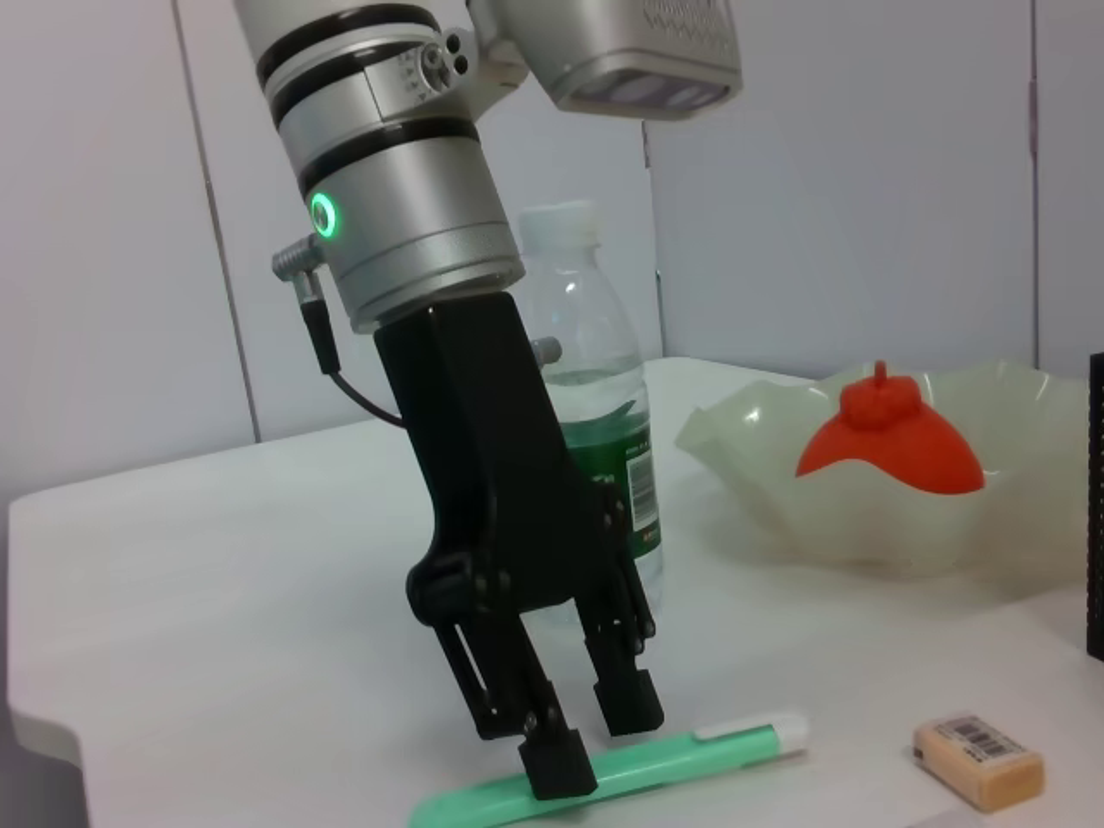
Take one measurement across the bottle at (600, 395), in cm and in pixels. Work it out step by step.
Actual size ≈ 16.8 cm
Endpoints: (541, 207), (660, 584)
Size in the image = √((660 - 541)² + (584 - 207)²) = 395 px
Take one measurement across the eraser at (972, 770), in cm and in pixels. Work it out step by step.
Actual size ≈ 2.3 cm
Endpoints: (959, 794), (997, 730)
Size in the image = √((997 - 959)² + (794 - 730)²) = 74 px
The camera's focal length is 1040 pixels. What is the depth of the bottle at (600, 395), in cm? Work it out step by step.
Depth = focal length · actual size / size in the image = 1040 · 16.8 / 395 = 44.2 cm
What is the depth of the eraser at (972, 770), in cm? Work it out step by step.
Depth = focal length · actual size / size in the image = 1040 · 2.3 / 74 = 32.3 cm
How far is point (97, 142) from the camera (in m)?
0.783
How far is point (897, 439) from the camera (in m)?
0.475
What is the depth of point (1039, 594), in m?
0.430
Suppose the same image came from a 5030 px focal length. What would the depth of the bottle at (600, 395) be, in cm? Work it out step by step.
Depth = focal length · actual size / size in the image = 5030 · 16.8 / 395 = 213.9 cm
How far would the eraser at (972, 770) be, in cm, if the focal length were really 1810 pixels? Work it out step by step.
Depth = focal length · actual size / size in the image = 1810 · 2.3 / 74 = 56.3 cm
